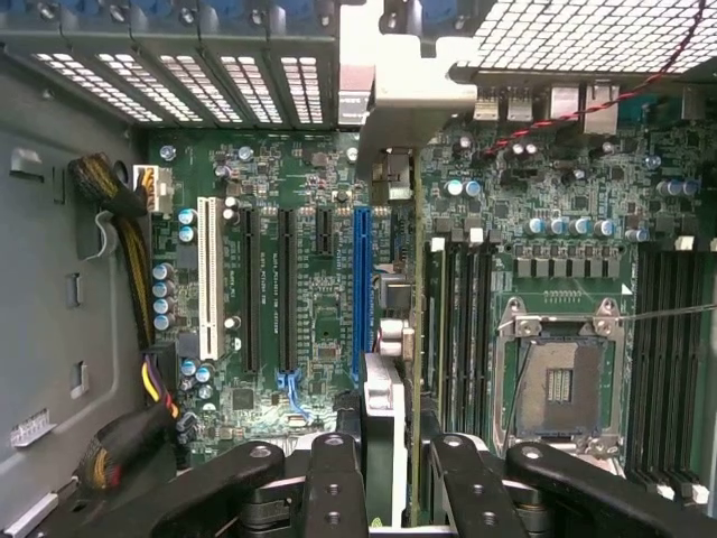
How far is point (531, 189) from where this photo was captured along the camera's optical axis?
0.248 metres

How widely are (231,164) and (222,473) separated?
0.185 metres

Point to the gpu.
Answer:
[416, 279]

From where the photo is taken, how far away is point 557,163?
24.6 cm

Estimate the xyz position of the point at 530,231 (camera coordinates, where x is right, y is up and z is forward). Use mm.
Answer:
(96, 24, 244)

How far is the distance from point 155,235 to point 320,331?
0.105 meters

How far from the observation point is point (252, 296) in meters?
0.244

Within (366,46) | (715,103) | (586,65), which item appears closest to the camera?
(366,46)

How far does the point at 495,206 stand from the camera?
0.248 meters

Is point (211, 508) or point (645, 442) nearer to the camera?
point (211, 508)

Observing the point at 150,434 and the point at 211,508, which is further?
the point at 150,434

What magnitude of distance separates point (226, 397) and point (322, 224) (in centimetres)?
11.1

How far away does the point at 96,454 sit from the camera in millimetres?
179

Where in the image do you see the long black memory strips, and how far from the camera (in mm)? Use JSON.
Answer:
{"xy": [454, 324], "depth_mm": 250}

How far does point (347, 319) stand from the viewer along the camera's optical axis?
249 mm

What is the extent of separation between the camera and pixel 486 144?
0.803 feet

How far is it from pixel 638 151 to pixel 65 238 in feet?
0.964

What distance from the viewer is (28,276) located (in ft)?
0.515

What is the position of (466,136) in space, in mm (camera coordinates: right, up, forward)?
(60, 77, 244)

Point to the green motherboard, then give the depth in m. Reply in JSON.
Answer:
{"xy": [315, 336], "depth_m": 0.249}
